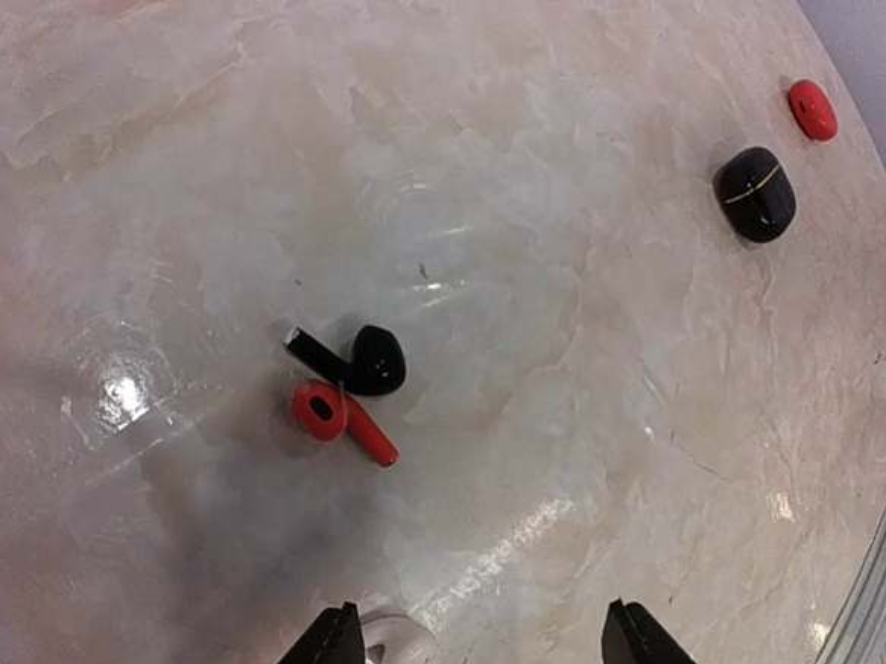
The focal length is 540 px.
If the gripper has to get away from the red case at column 813, row 110, which way should it move vertically in the image, down or up?
Answer: Down.
are my fingertips left of the red case at column 813, row 110?
Answer: Yes.
Which side should the shut black case at column 754, row 193 be moved toward, right or left in this photo, to come in line with the gripper?
Answer: Left.
Would the fingertips end up beyond the red case at column 813, row 110 if the gripper moved forward exactly 100 mm?
Answer: No.
The gripper should steer clear of the shut black case at column 754, row 193. Does that mean moving down or up in the image?
Answer: Down.
